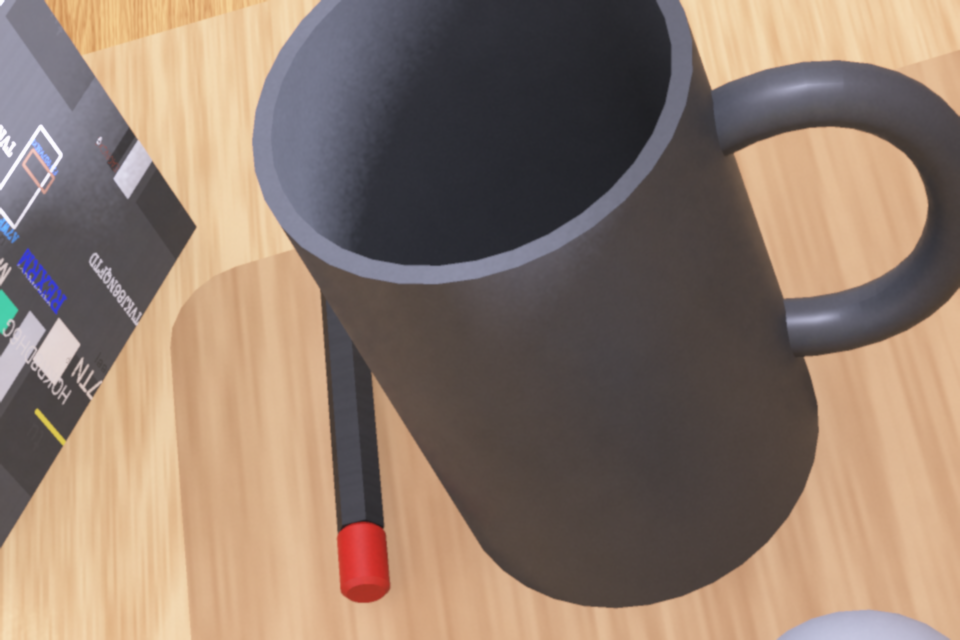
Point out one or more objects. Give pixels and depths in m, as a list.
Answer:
- mug (613, 327): 0.345 m

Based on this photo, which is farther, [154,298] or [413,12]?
[154,298]

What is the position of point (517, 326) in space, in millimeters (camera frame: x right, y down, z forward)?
(5, 1, 338)

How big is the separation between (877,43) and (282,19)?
0.130 meters

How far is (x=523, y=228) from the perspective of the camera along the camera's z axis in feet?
1.386

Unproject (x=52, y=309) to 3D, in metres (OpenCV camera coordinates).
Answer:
(-0.081, -0.002, 0.451)

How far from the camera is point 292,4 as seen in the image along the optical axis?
51.3cm

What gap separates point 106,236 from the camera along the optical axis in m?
0.460

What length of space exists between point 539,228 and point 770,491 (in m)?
0.063

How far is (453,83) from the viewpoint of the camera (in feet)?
1.277

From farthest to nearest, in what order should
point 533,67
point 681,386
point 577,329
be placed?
point 533,67 > point 681,386 > point 577,329

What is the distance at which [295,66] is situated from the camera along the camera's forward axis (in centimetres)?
36.2

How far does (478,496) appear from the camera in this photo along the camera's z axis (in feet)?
1.277

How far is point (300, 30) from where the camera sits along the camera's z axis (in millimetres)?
364

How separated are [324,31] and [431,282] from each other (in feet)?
0.181

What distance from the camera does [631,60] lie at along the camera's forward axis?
37.8cm

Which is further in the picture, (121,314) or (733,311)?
(121,314)

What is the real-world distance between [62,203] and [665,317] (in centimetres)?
14.4
